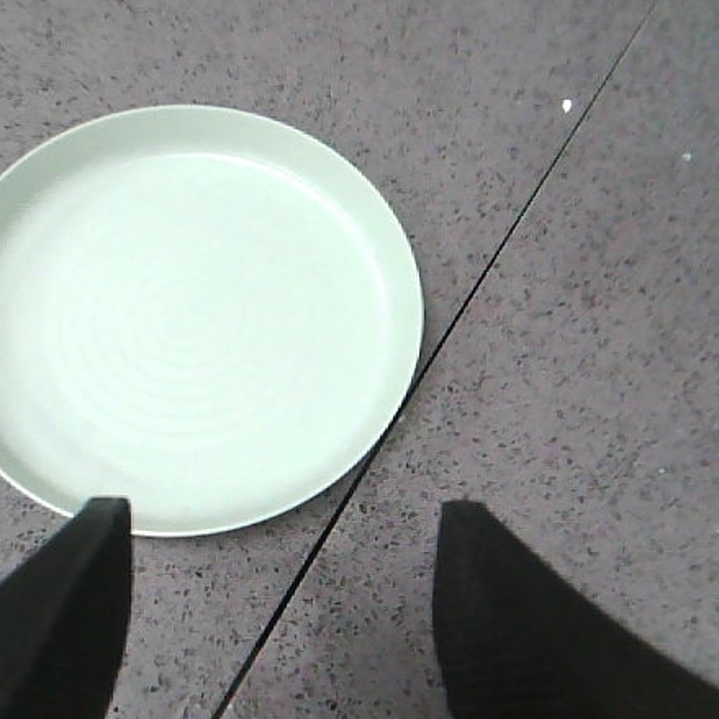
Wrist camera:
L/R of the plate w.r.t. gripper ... left
